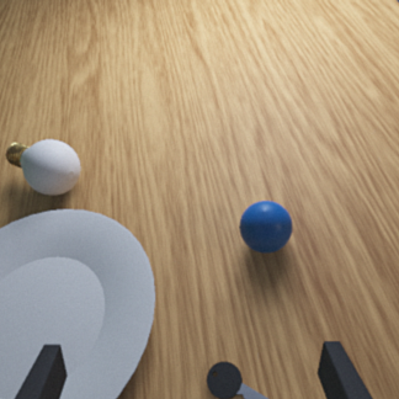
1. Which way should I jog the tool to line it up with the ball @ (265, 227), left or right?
Compared with the jaws, the ball @ (265, 227) is off to the right.
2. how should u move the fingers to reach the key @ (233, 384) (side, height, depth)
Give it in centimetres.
In the tool frame, the key @ (233, 384) is offset from the fingertips by 3 centimeters right, 13 centimeters down and 10 centimeters forward.
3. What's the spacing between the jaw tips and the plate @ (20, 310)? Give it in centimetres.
The plate @ (20, 310) is located 26 centimeters from the end effector's fingertips.
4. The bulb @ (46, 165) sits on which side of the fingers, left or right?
To reach the bulb @ (46, 165), the hand has to go left.
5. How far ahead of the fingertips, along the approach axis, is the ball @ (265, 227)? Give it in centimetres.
The fingertips would draw level with the ball @ (265, 227) after a forward move of 17 centimeters.
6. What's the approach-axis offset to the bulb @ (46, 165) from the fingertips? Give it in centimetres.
Depth-wise, along the approach, the bulb @ (46, 165) lies in front of the fingers by 27 centimeters.
